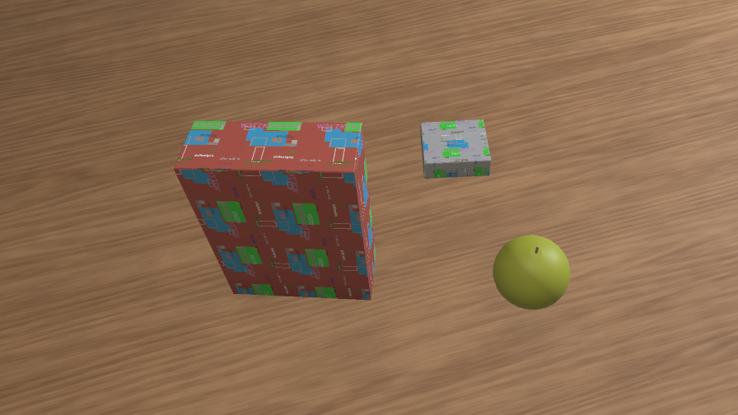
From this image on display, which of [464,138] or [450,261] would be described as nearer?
[450,261]

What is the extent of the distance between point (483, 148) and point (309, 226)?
289mm

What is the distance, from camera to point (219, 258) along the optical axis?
593 mm

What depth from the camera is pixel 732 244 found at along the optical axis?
644 mm

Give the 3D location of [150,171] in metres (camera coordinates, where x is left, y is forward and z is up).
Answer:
(0.295, 0.781, 0.048)

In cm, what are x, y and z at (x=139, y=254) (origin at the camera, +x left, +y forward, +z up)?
(27.4, 69.3, -5.6)

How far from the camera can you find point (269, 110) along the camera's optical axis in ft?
2.77

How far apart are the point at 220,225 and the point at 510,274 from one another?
0.936ft

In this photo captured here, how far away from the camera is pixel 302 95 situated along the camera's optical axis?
860 mm

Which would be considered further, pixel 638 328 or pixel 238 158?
pixel 638 328

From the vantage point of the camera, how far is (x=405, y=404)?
1.823ft

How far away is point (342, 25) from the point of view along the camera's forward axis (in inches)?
38.13

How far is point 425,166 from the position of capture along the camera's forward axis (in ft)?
2.36

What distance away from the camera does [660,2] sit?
947 mm

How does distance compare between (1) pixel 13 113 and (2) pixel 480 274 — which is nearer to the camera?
(2) pixel 480 274

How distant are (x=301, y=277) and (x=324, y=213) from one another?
0.11m

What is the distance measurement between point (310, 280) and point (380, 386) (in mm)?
130

